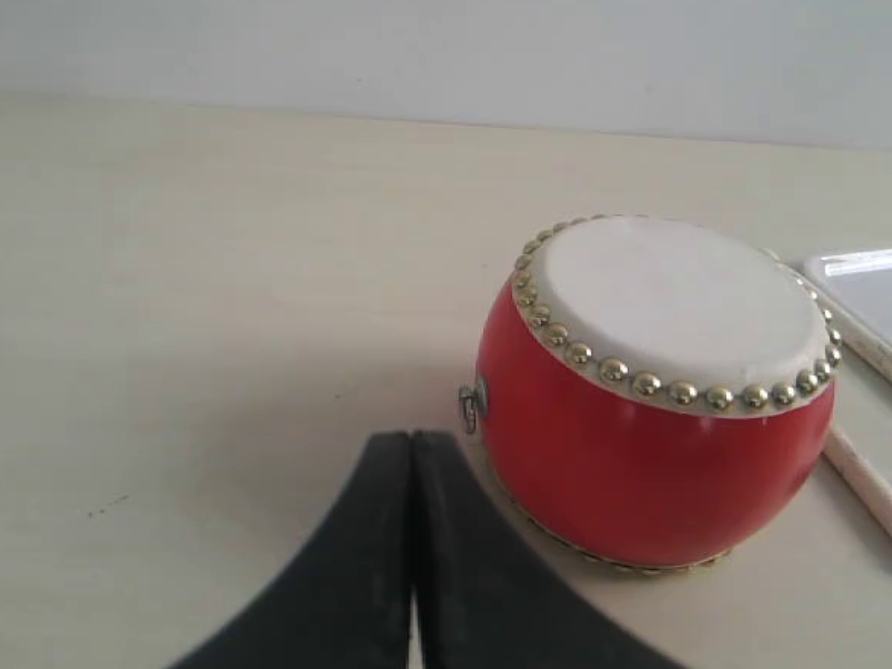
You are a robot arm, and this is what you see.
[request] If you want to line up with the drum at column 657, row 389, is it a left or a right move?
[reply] right
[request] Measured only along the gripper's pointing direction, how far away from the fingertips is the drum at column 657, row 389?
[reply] 108 mm
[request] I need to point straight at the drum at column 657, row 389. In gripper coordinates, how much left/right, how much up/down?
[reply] right by 78 mm and down by 41 mm
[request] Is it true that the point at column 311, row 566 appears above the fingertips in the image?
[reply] no
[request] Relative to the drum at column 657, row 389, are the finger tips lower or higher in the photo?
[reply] lower
